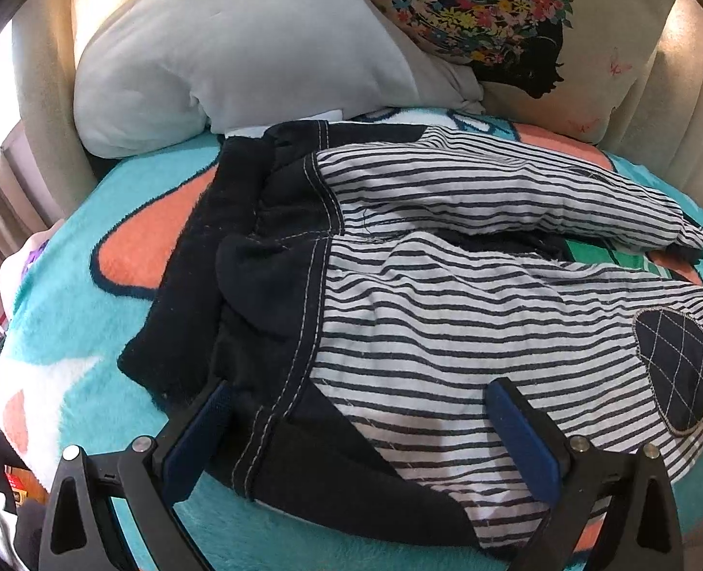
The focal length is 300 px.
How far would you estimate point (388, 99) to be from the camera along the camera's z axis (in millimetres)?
230

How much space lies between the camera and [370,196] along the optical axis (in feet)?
0.48

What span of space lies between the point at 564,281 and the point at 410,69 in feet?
0.71

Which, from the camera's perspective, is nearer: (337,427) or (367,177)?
(337,427)

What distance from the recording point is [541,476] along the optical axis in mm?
57

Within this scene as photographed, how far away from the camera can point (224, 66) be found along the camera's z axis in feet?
0.56

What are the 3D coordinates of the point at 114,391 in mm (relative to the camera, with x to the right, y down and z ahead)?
(-114, 50, 101)

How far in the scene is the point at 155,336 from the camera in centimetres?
9.6

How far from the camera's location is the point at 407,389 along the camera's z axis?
98mm

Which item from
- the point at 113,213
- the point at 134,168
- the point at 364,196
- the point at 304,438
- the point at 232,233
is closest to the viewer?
the point at 304,438

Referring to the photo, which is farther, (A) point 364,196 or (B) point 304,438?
(A) point 364,196

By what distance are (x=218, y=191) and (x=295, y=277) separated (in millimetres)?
73

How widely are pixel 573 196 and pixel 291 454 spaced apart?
0.18 meters

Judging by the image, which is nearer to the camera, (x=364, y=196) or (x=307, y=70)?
(x=364, y=196)

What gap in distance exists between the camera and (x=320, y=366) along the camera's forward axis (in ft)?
0.34

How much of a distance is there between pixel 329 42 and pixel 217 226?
0.566 ft

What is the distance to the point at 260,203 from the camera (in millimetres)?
151

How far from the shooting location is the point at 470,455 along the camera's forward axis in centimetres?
8.7

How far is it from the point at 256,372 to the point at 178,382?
0.03m

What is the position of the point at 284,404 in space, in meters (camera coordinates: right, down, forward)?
(-0.024, 0.042, 0.096)

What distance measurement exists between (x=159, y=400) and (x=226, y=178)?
4.65 inches

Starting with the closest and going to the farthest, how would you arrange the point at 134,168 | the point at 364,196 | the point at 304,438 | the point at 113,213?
the point at 304,438, the point at 364,196, the point at 113,213, the point at 134,168

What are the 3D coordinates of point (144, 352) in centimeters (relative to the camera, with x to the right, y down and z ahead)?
(-8.0, 2.5, 9.2)
